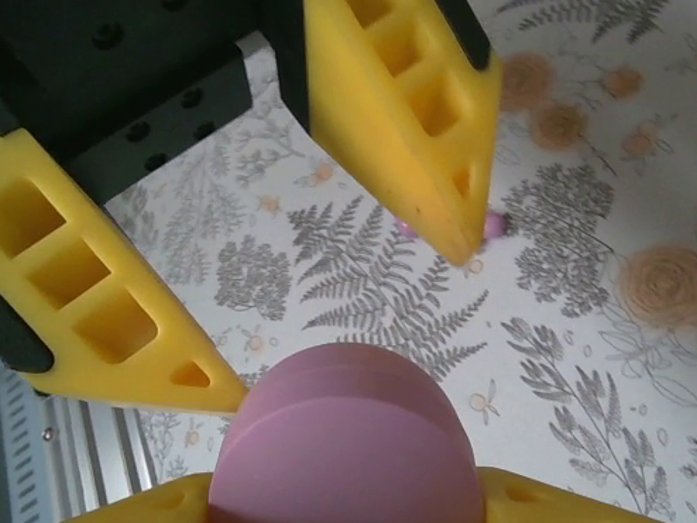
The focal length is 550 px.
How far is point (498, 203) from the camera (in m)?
0.305
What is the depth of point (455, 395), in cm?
28.4
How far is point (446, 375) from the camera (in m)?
0.289
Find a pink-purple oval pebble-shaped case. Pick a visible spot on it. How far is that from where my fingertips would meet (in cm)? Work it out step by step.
Where the fingertips would meet: pixel (342, 498), depth ≈ 9.3 cm
Pink-purple oval pebble-shaped case: pixel (349, 511), depth ≈ 7.4 cm
Forward = object depth − fingertip depth = 7.4 − 9.3 = -1.9 cm
Right of the fingertips ≈ 0.1 cm
Down from the fingertips ≈ -0.6 cm
Straight-line distance = √(forward² + right² + down²) = √((-1.9)² + 0.1² + (-0.6)²) = 2.0 cm
